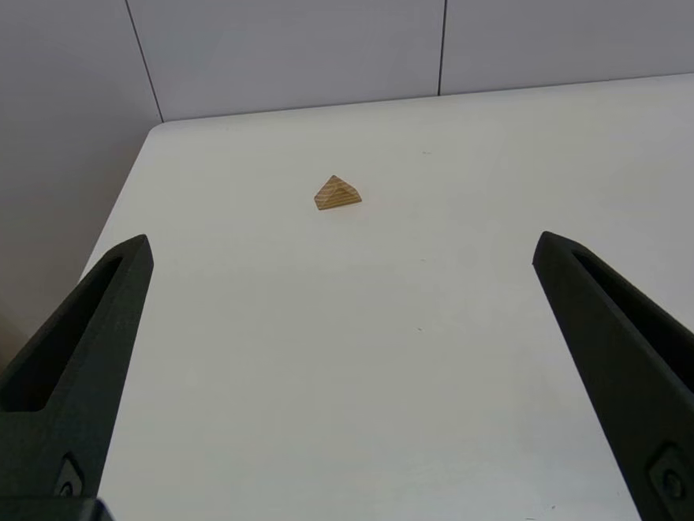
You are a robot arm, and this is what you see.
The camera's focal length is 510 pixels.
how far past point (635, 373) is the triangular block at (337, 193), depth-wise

~46.0 cm.

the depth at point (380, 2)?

~63.8 cm.

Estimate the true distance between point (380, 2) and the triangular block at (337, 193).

~26.9 cm.

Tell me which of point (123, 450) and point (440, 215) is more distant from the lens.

Point (440, 215).

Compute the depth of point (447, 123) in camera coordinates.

~66.9 cm.

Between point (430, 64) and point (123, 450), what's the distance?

~59.5 cm.

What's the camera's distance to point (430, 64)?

~69.6 cm.

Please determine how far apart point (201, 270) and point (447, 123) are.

~37.9 cm.

